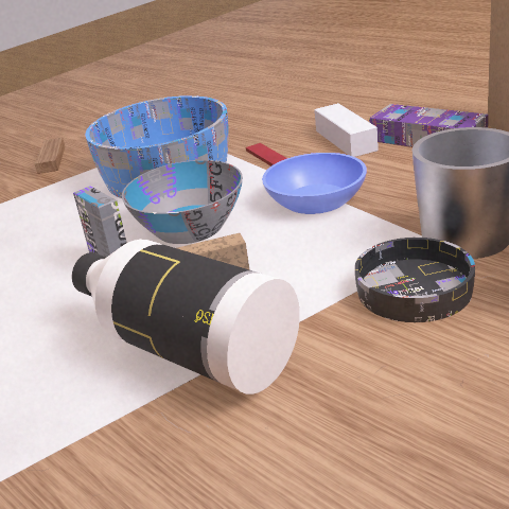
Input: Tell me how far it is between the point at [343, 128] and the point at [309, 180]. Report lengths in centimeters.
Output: 8.1
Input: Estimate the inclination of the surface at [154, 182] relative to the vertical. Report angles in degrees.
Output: 23
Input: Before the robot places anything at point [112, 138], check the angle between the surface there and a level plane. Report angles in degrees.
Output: 82
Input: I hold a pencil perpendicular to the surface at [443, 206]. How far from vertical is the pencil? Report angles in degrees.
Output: 85
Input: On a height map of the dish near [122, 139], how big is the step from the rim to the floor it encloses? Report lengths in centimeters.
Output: 5.5
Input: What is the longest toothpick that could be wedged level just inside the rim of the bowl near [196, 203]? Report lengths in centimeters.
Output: 10.1
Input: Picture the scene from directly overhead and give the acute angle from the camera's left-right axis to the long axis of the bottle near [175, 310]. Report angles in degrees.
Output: 37
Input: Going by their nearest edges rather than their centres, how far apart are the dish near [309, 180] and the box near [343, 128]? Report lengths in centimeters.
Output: 4.6
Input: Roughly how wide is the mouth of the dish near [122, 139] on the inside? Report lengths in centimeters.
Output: 13.4
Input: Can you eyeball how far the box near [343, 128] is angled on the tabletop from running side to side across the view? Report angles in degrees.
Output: 71
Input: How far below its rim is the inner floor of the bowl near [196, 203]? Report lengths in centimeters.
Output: 3.5
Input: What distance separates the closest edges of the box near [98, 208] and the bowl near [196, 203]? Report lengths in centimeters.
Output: 1.7
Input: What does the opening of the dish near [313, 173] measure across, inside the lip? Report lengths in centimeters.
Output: 8.4
